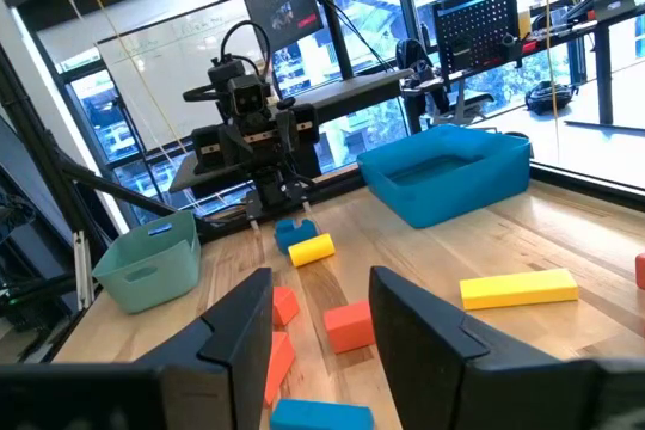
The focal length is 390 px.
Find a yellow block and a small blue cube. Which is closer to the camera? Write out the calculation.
Yellow block: pixel (548, 286), depth ≈ 33.1 cm
Small blue cube: pixel (299, 413), depth ≈ 29.4 cm
Compare the depths: 29.4 < 33.1
Closer: small blue cube
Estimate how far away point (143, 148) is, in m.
3.258
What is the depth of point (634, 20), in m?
2.982
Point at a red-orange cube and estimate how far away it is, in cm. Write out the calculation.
Location: (346, 318)
Opposite edges: (344, 306), (355, 347)
Size in pixels = √((355 - 344)² + (347 - 306)²) = 42 px
Physical size ≈ 3.9 cm
Depth = focal length × physical size / size in pixels = 390 × 3.9 / 42 = 36.2 cm
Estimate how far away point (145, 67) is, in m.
3.038
